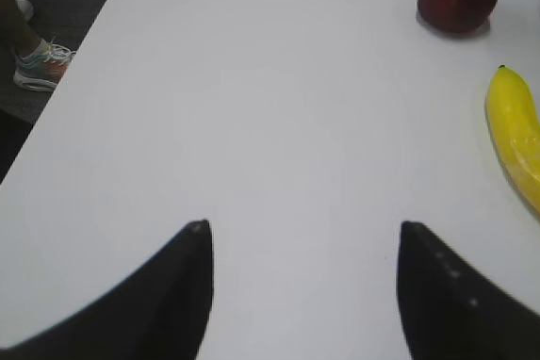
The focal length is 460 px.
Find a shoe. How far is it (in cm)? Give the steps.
Location: (40, 72)
Opposite edges: (27, 88), (50, 42)
Apparent span = sqrt((50 - 27)**2 + (88 - 42)**2) = 51 px
Physical span ~ 18.0 cm
Depth = focal length * physical span / apparent span = 460 * 18.0 / 51 = 162.4 cm
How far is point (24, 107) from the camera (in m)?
1.57
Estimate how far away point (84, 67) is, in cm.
45.9
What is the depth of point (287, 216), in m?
0.35
